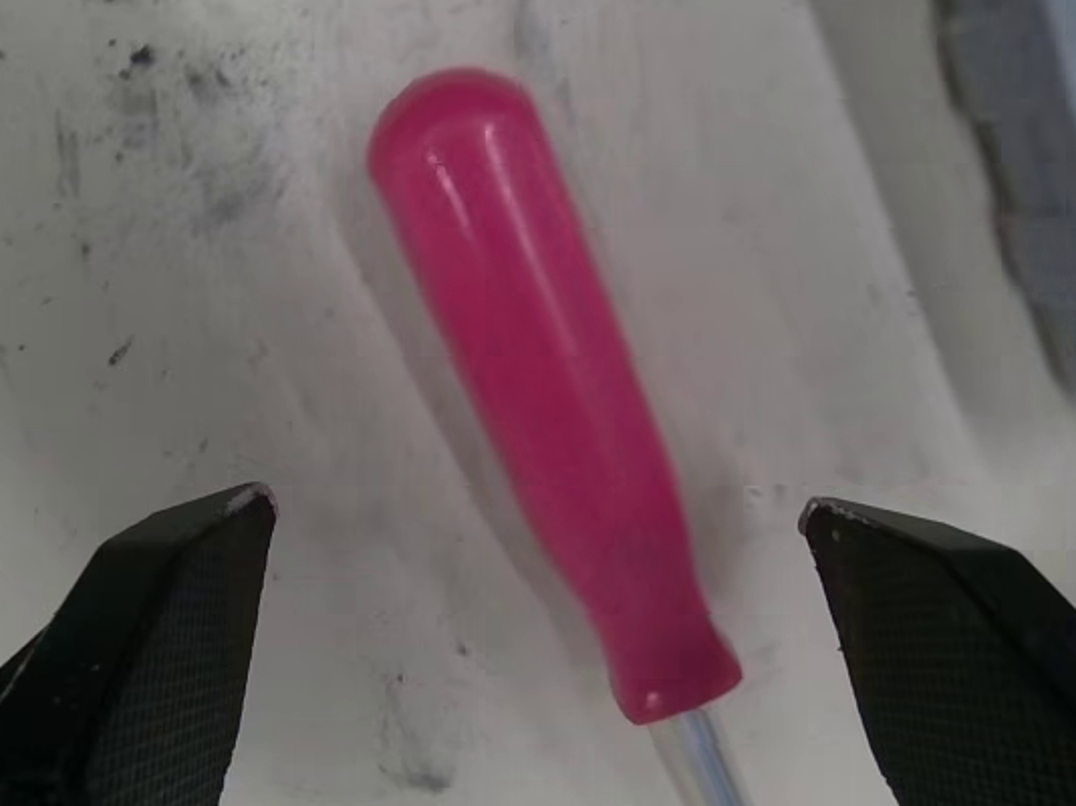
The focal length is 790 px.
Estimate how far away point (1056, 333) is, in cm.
10.1
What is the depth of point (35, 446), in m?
0.104
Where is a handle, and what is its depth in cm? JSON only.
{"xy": [547, 476], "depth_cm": 9.3}
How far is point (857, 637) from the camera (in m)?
0.090
